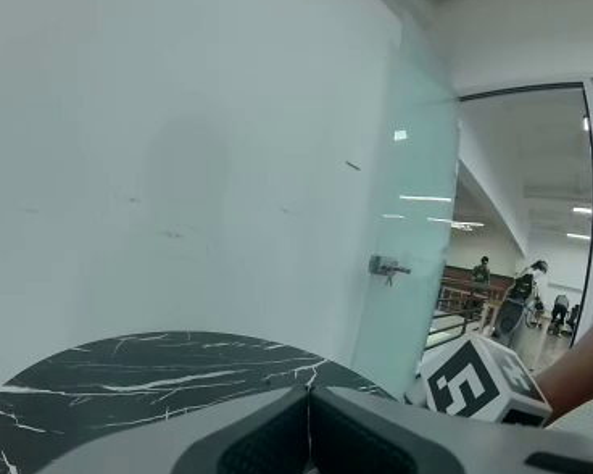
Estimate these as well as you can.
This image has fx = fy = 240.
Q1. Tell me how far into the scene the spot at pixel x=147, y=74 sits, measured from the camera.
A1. 59.5cm

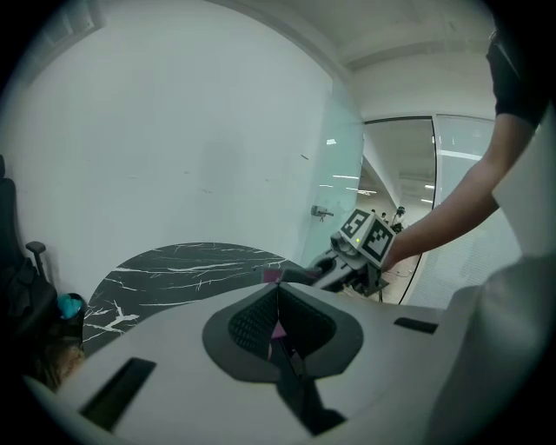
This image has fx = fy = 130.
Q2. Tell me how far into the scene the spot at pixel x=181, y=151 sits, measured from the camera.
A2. 53.1cm

